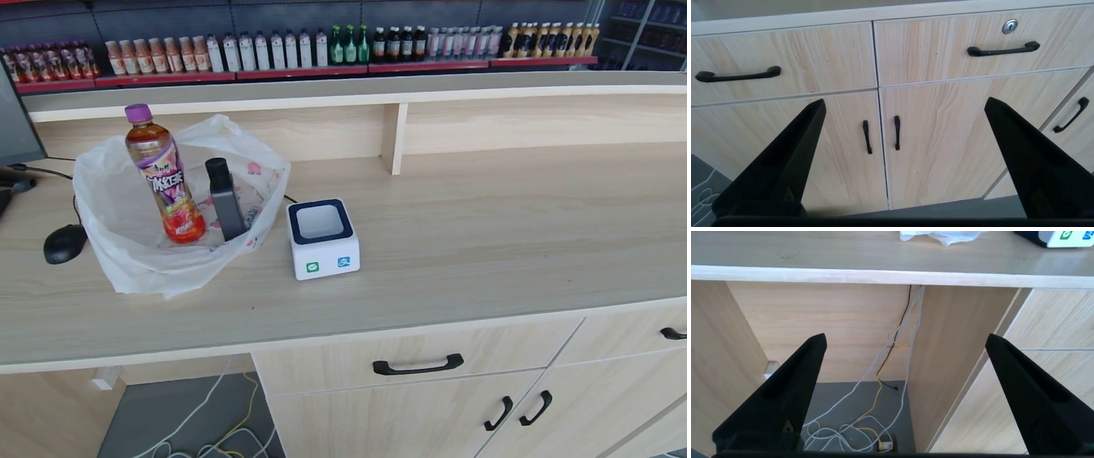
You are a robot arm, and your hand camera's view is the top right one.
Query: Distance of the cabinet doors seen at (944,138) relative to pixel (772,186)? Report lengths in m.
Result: 0.549 m.
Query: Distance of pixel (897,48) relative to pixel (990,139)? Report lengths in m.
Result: 0.448 m.
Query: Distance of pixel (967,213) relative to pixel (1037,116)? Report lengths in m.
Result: 0.639 m.
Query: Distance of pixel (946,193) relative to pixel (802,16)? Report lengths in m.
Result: 0.922 m.
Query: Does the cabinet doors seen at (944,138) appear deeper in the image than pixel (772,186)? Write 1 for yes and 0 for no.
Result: 1
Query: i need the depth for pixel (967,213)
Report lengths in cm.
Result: 99.9 cm.
